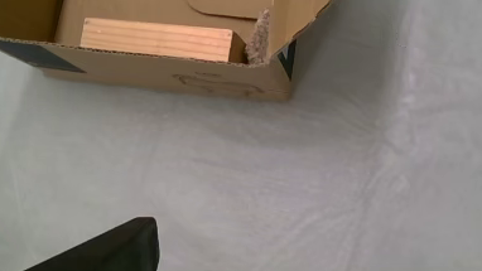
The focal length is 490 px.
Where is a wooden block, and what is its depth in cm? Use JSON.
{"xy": [102, 34], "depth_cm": 35.5}
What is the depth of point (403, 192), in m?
0.367
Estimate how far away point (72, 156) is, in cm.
40.5
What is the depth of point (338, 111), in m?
0.383
